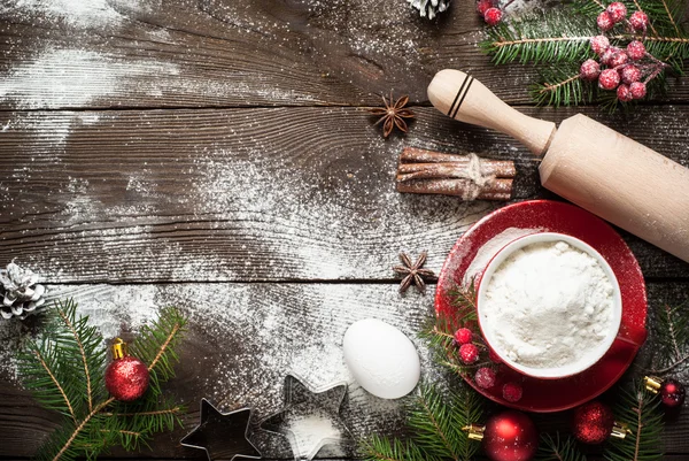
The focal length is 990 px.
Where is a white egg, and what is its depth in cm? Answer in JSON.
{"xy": [381, 359], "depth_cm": 64.0}
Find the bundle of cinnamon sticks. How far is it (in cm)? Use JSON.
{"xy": [455, 175], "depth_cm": 66.3}
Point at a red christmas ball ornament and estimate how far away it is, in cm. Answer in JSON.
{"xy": [125, 375], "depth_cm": 64.3}
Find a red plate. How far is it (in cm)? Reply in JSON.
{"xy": [575, 228], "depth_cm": 65.2}
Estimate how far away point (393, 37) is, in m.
0.689
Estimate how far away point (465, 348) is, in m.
0.636
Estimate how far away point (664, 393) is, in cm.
65.2
